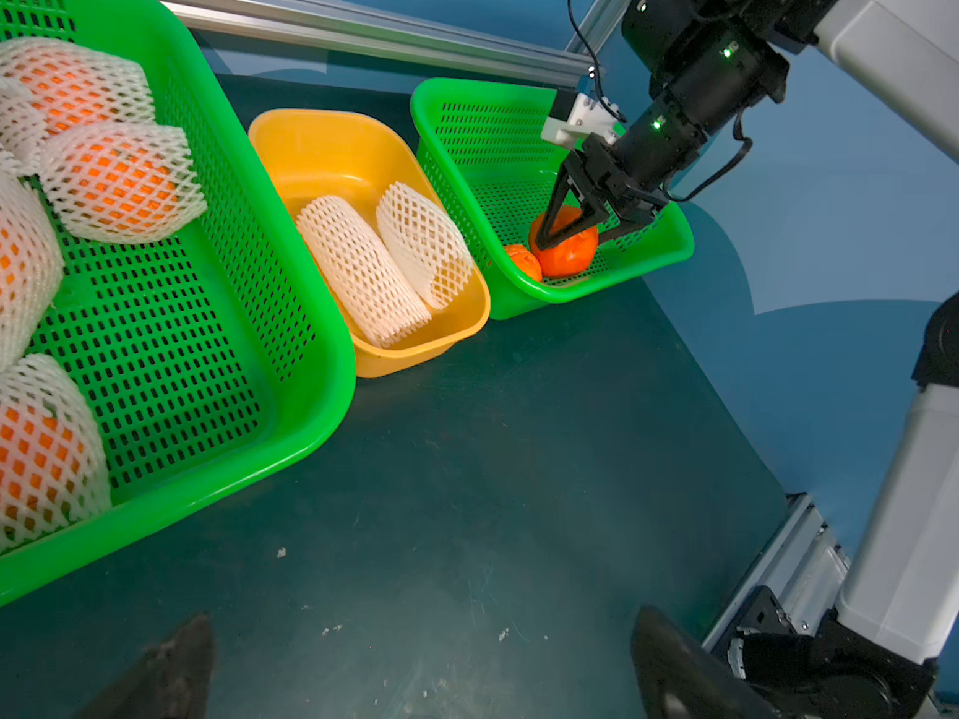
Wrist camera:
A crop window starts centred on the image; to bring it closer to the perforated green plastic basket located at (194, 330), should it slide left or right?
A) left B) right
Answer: A)
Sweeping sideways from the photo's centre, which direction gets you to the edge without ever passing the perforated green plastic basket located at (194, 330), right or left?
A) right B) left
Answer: A)
